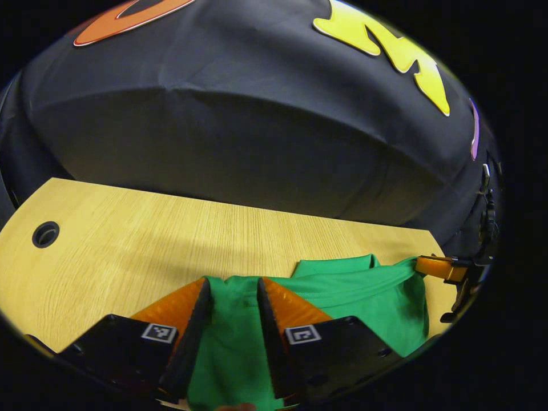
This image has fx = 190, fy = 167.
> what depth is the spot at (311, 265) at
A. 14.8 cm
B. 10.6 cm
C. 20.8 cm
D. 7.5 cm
C
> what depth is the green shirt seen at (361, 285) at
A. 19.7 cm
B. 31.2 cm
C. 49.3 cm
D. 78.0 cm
A
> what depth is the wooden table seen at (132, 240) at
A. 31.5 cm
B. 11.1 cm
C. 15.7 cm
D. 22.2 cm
C
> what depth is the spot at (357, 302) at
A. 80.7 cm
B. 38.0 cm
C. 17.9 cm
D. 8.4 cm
C
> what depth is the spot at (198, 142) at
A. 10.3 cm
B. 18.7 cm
B
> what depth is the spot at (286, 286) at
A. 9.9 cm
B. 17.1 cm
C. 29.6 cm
B
